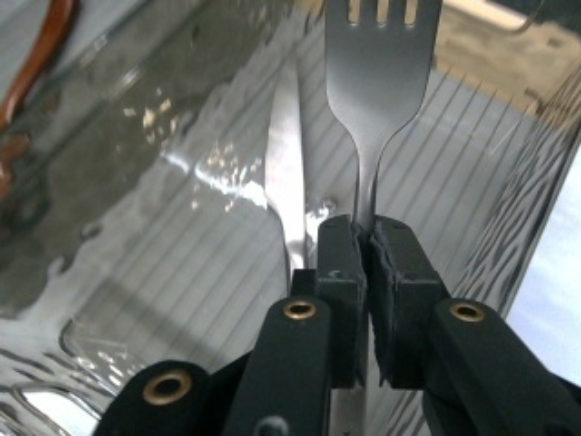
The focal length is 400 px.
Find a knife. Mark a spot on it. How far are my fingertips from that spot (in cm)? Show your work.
Where the fingertips would meet: at (352, 241), depth ≈ 11.2 cm
Knife: at (285, 182), depth ≈ 21.0 cm
Ahead = object depth - fingertip depth = 21.0 - 11.2 = 9.8 cm
Right of the fingertips ≈ -2.7 cm
Down from the fingertips ≈ -2.5 cm
Distance = √(ahead² + right² + down²) = √(9.8² + (-2.7)² + (-2.5)²) = 10.5 cm
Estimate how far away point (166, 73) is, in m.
0.174
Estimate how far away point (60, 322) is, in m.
0.186
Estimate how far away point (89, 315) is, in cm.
18.8
